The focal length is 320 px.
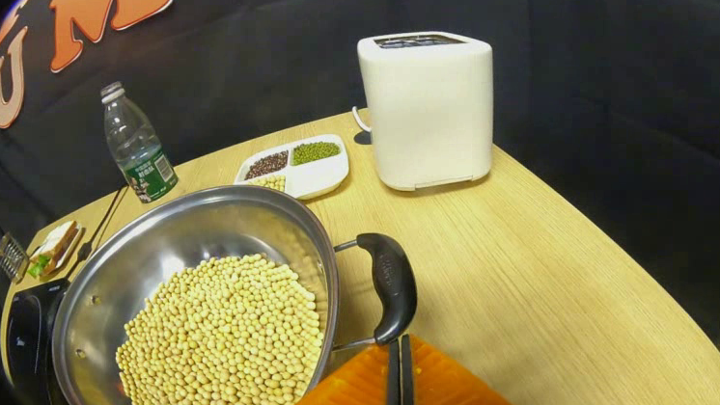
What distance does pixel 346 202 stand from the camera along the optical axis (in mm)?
332

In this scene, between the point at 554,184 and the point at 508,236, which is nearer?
the point at 508,236

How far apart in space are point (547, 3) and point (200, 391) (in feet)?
2.969

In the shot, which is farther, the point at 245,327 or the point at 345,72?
the point at 345,72

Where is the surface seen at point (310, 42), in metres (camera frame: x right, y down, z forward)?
(-0.110, -0.365, 0.542)

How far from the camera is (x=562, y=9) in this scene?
1.422 feet

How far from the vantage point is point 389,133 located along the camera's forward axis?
0.276 metres

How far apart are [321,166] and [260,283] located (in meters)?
0.195

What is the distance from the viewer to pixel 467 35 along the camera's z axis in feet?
1.893

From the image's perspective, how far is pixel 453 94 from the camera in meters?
0.244

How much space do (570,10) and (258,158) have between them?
0.719 meters

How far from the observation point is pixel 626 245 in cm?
49.7

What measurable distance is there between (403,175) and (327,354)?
214 millimetres

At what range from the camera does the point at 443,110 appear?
0.831 ft

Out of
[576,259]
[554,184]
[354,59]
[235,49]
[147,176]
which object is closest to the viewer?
[576,259]

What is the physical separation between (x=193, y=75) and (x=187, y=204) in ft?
1.389

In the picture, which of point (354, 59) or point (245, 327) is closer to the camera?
point (245, 327)

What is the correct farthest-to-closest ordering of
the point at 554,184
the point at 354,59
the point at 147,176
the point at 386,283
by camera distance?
the point at 554,184, the point at 354,59, the point at 147,176, the point at 386,283

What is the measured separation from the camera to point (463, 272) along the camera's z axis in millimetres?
221

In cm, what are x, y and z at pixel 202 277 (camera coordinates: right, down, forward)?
(-15.0, 7.8, 25.5)

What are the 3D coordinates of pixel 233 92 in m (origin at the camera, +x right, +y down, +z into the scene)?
(-0.269, -0.257, 0.564)

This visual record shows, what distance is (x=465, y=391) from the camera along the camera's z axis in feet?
0.277

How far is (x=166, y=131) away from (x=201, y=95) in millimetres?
122
